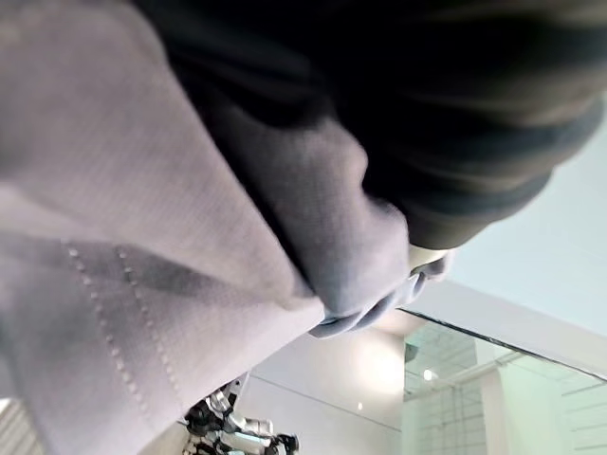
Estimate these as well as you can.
The spot at pixel (106, 289) has a depth from the camera of six centimetres.
In this image, the depth of the spot at pixel (348, 300) is roughly seven centimetres.
The spot at pixel (199, 369) is at a depth of seven centimetres.
In camera coordinates, the spot at pixel (273, 288) has a depth of six centimetres.
A straight line from the spot at pixel (557, 155) to the spot at pixel (125, 192) would be eight centimetres long.
